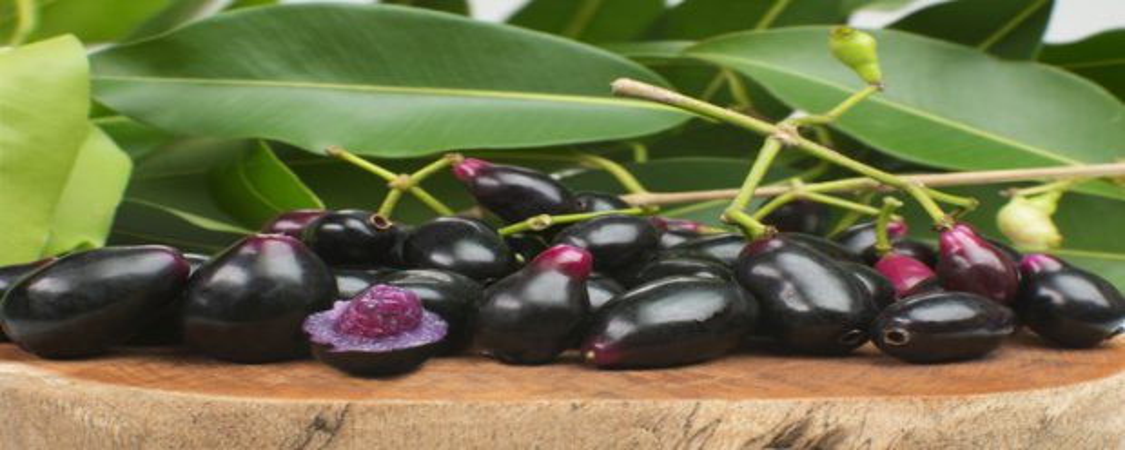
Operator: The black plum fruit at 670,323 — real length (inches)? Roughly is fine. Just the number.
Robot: 1
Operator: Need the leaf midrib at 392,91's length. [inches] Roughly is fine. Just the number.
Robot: 5
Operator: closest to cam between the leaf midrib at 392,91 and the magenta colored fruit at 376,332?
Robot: magenta colored fruit
